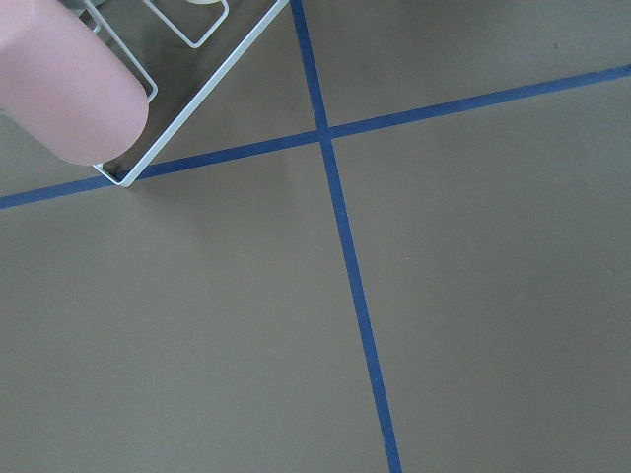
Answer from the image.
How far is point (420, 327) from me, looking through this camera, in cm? Point (420, 327) sits about 37.5 centimeters away.
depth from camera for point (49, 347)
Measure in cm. 37.8 centimeters from the camera.
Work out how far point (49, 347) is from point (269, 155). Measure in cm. Around 24.2 centimeters, point to point.
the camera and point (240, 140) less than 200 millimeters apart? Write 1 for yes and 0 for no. 0
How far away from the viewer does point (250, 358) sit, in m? Roughly 0.376 meters.
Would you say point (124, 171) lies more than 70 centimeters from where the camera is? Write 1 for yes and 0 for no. 0
